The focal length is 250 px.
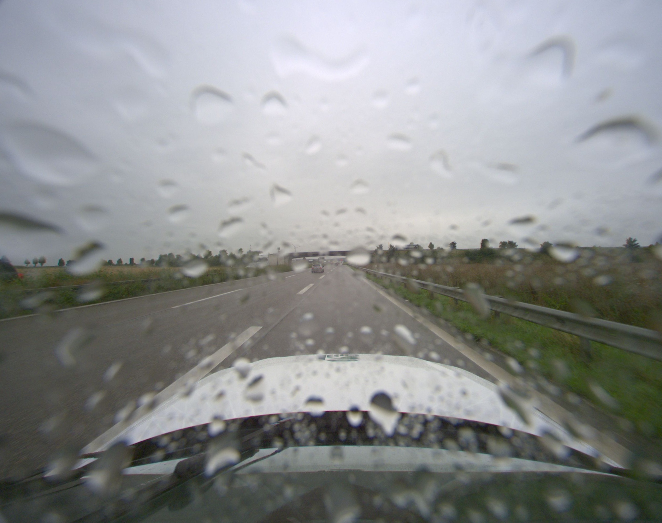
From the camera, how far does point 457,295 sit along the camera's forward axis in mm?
6921

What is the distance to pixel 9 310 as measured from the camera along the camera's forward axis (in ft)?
24.7

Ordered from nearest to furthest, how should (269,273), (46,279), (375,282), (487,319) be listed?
(487,319), (46,279), (375,282), (269,273)

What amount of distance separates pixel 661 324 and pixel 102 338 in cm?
1126

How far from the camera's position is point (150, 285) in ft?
43.2

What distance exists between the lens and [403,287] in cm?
1327

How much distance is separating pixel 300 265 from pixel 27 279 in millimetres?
58128

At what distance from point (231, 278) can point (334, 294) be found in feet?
47.6

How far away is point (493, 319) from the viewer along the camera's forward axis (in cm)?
564

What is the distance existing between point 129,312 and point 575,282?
13.5 meters

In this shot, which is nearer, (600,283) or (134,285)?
(600,283)

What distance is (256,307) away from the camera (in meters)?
8.67

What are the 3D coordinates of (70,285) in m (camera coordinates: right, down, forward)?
(-10.02, 0.96, 9.36)

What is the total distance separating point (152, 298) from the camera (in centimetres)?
1134

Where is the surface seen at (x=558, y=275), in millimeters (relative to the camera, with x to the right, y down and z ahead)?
(7298, 512, 8110)

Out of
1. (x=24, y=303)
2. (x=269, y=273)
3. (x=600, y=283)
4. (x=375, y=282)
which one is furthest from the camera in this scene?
(x=269, y=273)

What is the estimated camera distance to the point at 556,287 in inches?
318

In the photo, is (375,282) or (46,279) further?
(375,282)

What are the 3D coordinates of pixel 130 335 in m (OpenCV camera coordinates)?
(-4.52, 1.64, 5.47)

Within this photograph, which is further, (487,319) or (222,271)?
(222,271)

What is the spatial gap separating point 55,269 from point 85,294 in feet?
6.10

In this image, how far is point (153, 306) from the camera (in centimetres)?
890

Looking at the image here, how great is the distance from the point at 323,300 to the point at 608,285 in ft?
27.8
